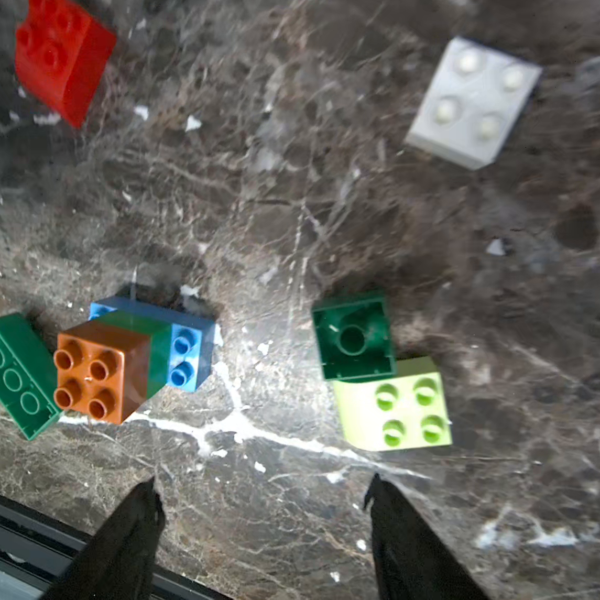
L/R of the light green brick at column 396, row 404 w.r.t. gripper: right
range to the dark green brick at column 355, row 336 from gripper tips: 8.0 cm
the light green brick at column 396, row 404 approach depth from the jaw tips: 5.4 cm
